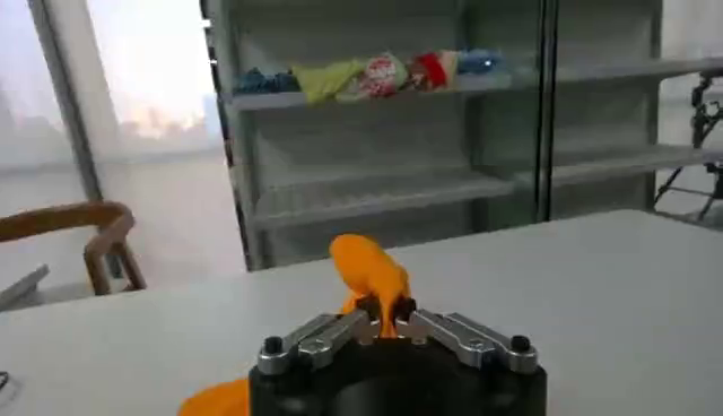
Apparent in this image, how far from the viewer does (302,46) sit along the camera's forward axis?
141.6 cm

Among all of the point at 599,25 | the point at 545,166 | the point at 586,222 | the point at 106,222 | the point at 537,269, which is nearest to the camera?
the point at 537,269

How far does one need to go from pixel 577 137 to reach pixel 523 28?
0.78 meters

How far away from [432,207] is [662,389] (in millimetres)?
1309

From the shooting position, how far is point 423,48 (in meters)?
1.50

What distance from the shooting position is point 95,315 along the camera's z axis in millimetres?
523

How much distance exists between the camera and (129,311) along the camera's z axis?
52.9 centimetres

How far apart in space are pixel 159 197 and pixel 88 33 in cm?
68.5

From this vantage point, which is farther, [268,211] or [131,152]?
[131,152]

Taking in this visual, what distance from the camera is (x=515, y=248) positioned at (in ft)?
2.03

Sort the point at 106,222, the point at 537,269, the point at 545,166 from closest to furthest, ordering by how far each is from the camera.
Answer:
1. the point at 537,269
2. the point at 545,166
3. the point at 106,222

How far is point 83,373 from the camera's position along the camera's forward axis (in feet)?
1.32

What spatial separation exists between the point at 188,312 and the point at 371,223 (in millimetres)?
1103

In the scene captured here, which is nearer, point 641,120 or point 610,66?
point 610,66

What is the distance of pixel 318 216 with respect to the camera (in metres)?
1.18

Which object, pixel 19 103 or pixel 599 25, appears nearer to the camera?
pixel 19 103

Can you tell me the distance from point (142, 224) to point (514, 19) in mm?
1686

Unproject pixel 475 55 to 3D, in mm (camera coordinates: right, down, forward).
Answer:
(358, -499, 1183)

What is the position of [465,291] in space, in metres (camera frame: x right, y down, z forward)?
(0.138, 0.105, 0.499)

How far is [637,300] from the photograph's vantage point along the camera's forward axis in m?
0.44

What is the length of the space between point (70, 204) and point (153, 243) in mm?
365

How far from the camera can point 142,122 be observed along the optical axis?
1556 millimetres

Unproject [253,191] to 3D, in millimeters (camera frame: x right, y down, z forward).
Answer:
(-434, -84, 1485)
